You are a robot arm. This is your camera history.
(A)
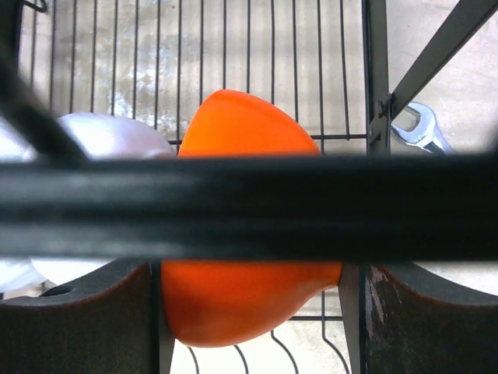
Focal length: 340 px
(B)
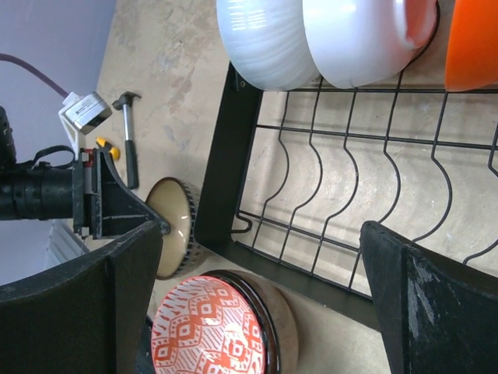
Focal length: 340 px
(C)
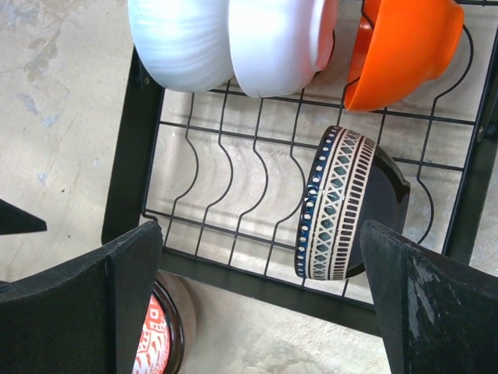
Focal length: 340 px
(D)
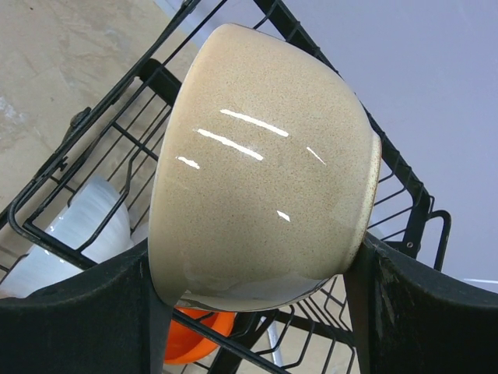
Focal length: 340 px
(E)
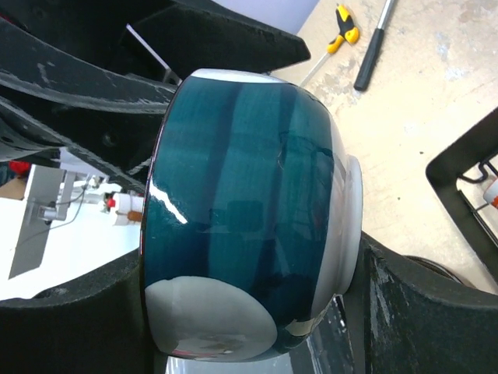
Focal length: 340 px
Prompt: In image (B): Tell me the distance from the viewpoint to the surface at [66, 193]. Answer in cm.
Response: About 36.4 cm.

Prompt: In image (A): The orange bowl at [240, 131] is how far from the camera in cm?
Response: Looks like 11.1 cm.

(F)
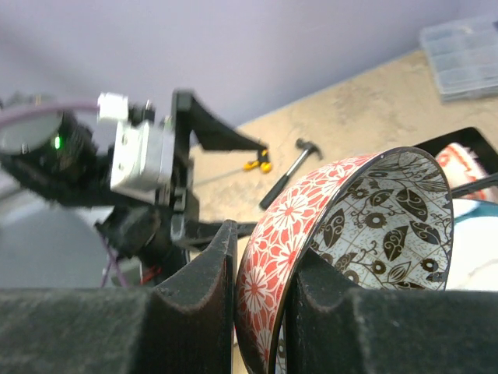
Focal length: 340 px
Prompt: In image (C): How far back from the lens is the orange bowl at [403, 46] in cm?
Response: It's about 18.9 cm away.

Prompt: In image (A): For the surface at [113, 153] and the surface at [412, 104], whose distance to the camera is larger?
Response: The more distant is the surface at [412, 104].

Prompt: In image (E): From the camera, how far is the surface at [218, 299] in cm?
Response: Close to 9.0 cm.

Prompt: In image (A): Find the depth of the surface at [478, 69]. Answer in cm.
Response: Roughly 24.7 cm.

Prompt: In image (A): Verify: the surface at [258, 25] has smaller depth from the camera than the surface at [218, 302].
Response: no

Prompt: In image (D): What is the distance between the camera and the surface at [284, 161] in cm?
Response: Its depth is about 9.2 cm.

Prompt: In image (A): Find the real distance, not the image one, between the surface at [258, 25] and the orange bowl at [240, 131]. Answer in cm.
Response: I'd say 20.0 cm.

